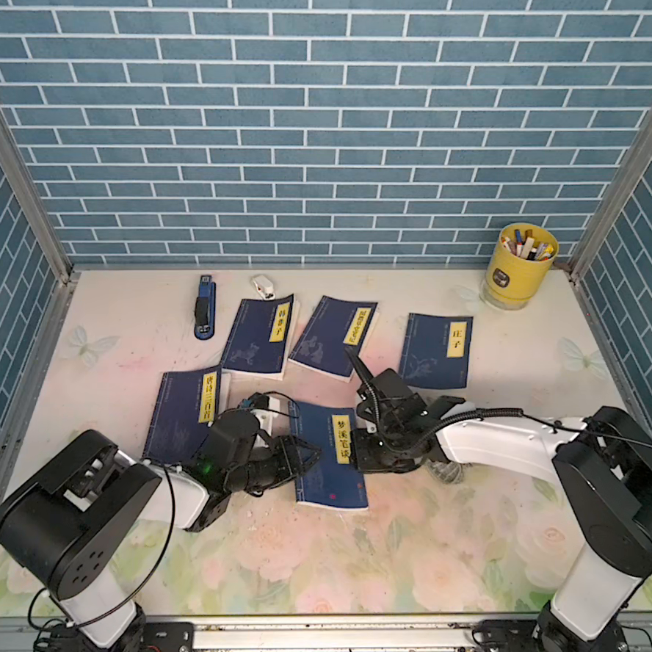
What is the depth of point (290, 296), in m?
1.12
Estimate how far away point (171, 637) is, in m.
0.76
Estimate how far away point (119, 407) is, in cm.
101.5
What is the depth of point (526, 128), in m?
1.01
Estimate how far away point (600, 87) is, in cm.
95.1
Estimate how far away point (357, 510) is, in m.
0.88
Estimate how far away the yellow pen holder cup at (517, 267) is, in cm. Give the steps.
Real size ≈ 12.2 cm
Edges: (490, 257), (544, 277)
Size in pixels = √((544 - 490)² + (277 - 257)²) = 58 px
Focal length ≈ 540 px
Distance = focal length · real size / size in pixels = 540 · 12.2 / 58 = 113.6 cm
